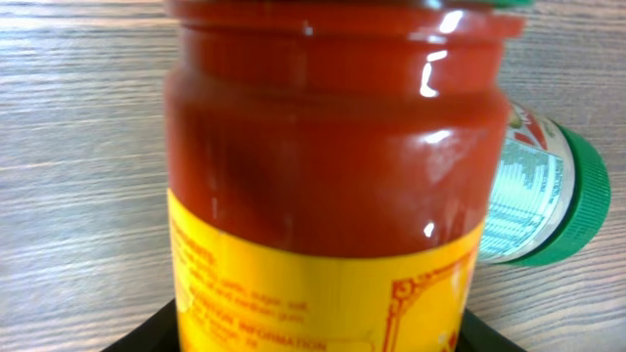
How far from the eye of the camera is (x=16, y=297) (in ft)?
0.44

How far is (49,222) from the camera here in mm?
126

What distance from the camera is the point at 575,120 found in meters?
0.18

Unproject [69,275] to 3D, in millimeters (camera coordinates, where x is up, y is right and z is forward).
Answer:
(-43, -107, 138)

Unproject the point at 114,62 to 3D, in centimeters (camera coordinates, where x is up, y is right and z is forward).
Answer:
(4.0, -7.0, 11.1)

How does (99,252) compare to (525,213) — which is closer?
(525,213)

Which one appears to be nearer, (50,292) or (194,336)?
(194,336)

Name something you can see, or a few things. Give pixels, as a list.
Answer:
- green lid [591,198]
- yellow label [323,284]

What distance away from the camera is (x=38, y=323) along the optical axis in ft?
0.47

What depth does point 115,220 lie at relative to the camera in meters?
0.13

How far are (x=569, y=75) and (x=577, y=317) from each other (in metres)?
0.24

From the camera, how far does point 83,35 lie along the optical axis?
0.11 meters

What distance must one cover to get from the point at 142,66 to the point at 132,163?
39 millimetres

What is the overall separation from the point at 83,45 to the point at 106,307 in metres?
0.12

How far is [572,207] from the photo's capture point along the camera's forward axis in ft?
0.35

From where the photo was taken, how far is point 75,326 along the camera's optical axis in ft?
0.49

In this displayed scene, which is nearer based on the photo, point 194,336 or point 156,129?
point 194,336

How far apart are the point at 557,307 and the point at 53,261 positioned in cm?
35.6
